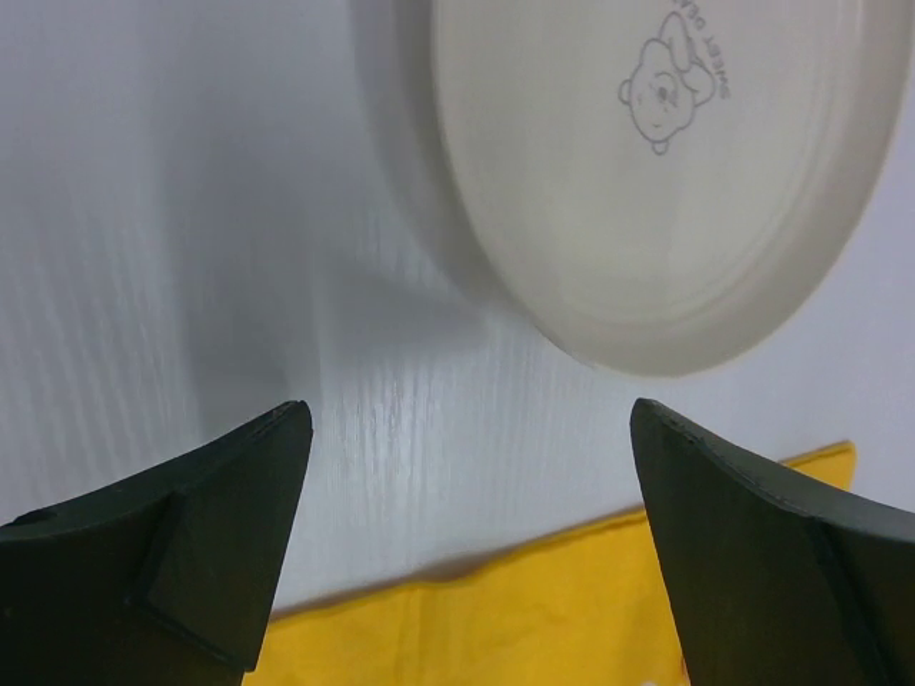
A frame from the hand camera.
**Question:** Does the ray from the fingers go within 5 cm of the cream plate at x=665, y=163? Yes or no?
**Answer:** No.

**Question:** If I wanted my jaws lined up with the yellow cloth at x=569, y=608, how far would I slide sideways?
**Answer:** Right by 42 mm.

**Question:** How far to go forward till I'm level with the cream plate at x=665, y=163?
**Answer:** 88 mm.

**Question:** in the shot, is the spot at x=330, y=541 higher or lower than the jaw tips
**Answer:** Lower.

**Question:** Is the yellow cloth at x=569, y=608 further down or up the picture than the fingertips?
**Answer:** Down.

